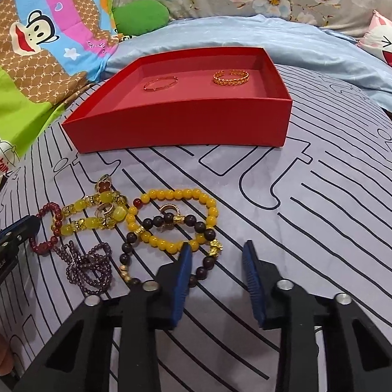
Find the distance between the red tray at 185,125 and the camera. I need it in cm. Round it. Answer in JSON.
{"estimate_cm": 17}
Which is farther out, the light blue sheet at 281,39 or point 355,67? Answer in JSON.
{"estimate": "light blue sheet at 281,39"}
How far is point 119,252 from me, looking through this camera? I need it in cm. Round it. Answer in JSON.
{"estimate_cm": 14}
Given 30 cm, is point 211,156 nearer the camera than that? Answer in JSON.
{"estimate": true}
Could you estimate how far point 383,238 is from the camera? I need it in cm. Round it. Answer in JSON.
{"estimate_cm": 10}
Tell me the distance from the viewpoint to point 220,138. I need it in cm. Round it. Answer in JSON.
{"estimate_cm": 18}
distance from camera to point 375,277? I need it in cm. Round it. Answer in JSON.
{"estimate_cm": 9}
what depth is point 260,320 at
I need it in cm. Round it. Answer in JSON.
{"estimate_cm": 6}
